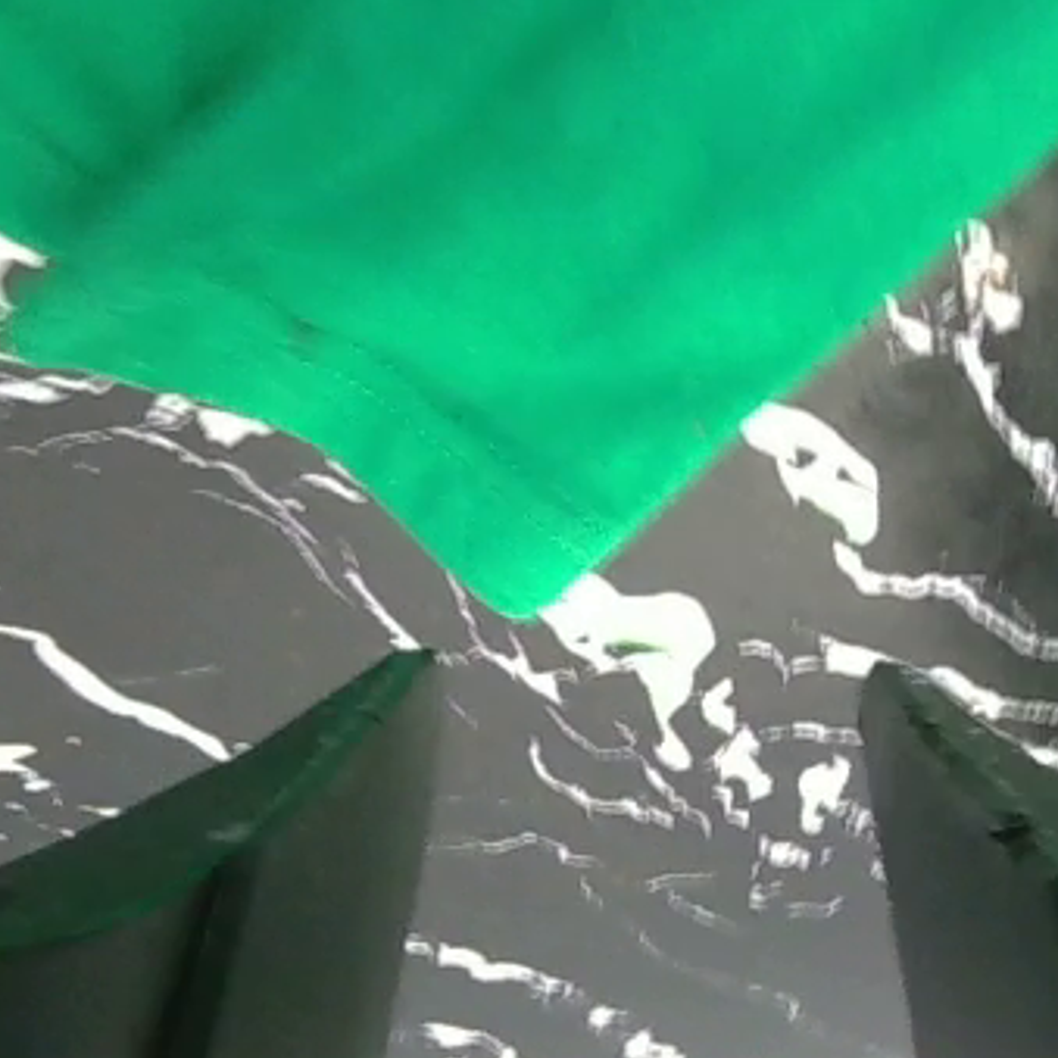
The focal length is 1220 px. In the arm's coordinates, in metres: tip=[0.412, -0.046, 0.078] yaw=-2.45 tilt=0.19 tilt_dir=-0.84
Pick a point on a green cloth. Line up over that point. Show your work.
Green cloth: pixel (463, 126)
Spot straight below the gripper: (659, 388)
Error right in the image ≈ -0.028 m
Error up in the image ≈ 0.044 m
Image right, in the arm's axes = (cos(yaw), sin(yaw)) = (cos(-2.45), sin(-2.45)) = (-0.770, -0.638)
Image up, in the arm's axes = (-sin(yaw), cos(yaw)) = (0.638, -0.770)
Move = error right × image right + error up × image up = -0.028 × (-0.770, -0.638) + 0.044 × (0.638, -0.770) = (0.050, -0.016) m
New position = tip + move = (0.412, -0.046) + (0.050, -0.016) = (0.462, -0.062) m
Length of the move = √(0.050² + (-0.016)²) = 0.052 m
Lined up before the move (within 0.02 m)? 0.052 ≥ 0.02, so no
